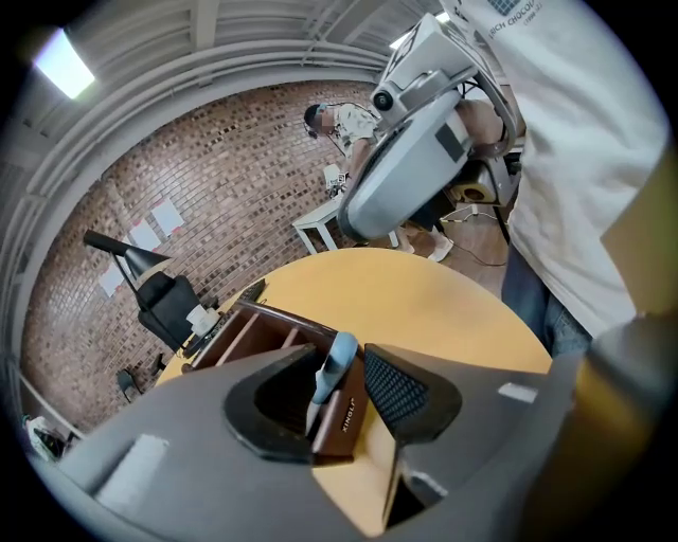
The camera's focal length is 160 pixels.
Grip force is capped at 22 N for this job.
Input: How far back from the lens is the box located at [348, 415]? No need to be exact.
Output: approx. 10 centimeters
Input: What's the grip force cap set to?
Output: 22 N
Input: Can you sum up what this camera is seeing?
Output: A fisheye view from a gripper at a round yellow table, with a small light-blue item between its jaws, a brown compartmented organizer, and people and a brick wall beyond.
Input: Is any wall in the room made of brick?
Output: Yes, it's brick.
